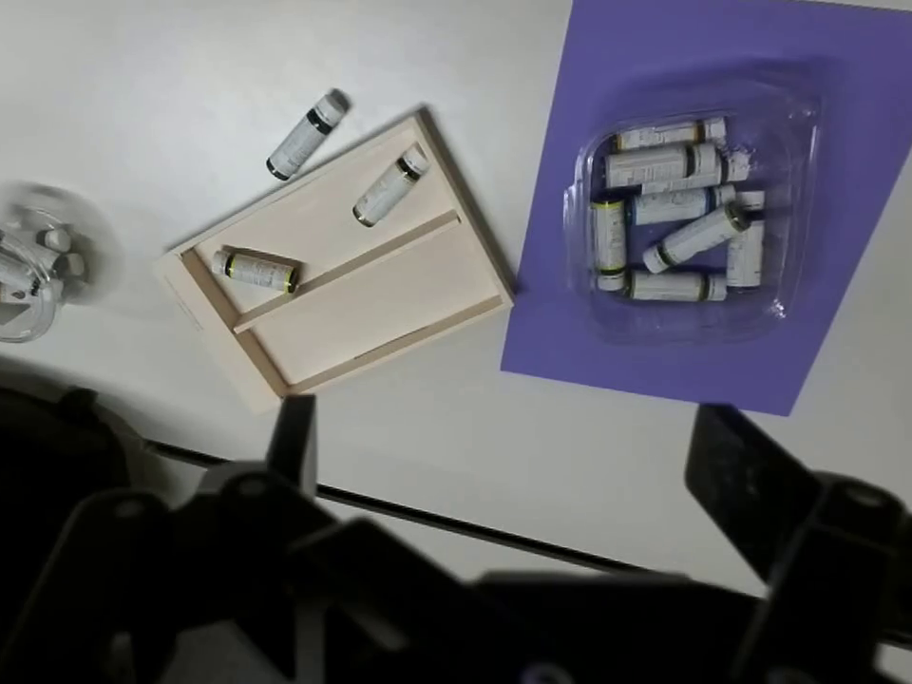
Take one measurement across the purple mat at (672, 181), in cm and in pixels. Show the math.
True size ≈ 26.3 cm
Endpoints: (541, 155), (877, 222)
Size in the image = √((877 − 541)² + (222 − 155)²) = 343 px
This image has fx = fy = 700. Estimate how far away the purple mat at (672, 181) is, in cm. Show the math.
Depth = focal length × true size ÷ size in the image = 700 × 26.3 ÷ 343 = 53.7 cm
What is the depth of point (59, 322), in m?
0.729
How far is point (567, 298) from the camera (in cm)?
61.7
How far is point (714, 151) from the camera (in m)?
0.504
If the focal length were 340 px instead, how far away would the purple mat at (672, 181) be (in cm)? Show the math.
Depth = focal length × true size ÷ size in the image = 340 × 26.3 ÷ 343 = 26.1 cm
